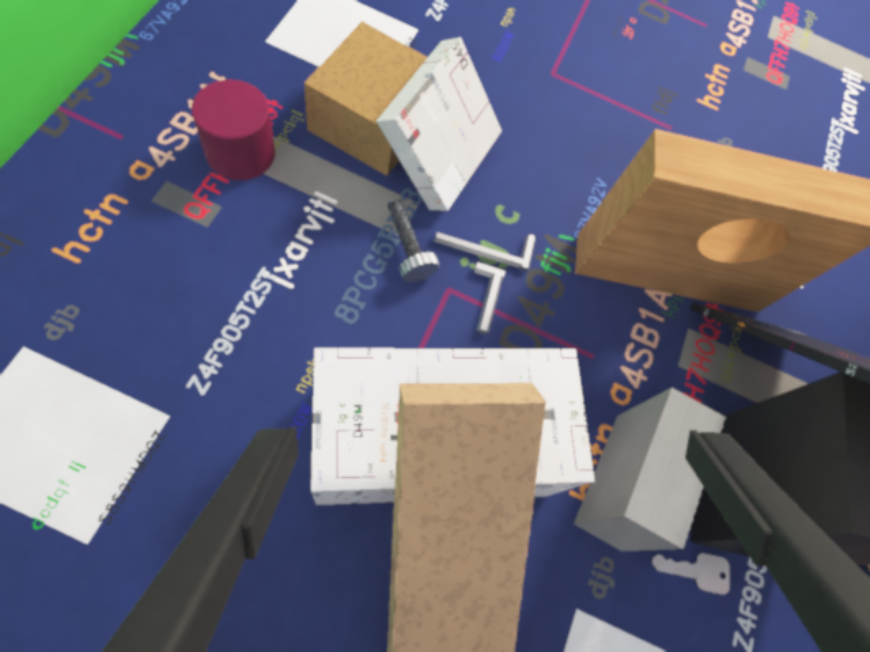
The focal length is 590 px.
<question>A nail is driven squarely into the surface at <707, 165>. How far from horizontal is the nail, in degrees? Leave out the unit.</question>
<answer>90</answer>
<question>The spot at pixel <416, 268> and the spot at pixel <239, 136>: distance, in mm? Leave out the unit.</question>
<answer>127</answer>
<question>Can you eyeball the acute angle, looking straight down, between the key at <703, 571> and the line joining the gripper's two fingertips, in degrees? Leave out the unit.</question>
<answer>10</answer>
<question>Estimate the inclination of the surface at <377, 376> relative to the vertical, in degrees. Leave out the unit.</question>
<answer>90</answer>
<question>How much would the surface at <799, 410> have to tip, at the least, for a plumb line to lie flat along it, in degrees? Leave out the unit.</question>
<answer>0</answer>
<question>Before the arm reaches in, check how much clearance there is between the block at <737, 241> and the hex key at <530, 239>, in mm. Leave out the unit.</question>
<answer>30</answer>
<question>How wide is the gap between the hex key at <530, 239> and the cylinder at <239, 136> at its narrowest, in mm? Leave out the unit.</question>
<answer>117</answer>
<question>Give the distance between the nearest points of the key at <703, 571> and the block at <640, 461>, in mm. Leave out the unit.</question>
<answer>16</answer>
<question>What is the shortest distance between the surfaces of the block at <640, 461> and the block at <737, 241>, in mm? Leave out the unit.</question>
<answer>91</answer>
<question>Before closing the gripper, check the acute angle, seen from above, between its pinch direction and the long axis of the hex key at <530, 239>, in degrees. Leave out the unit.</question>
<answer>14</answer>
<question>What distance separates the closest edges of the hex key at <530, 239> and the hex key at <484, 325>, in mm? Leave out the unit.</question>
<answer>5</answer>
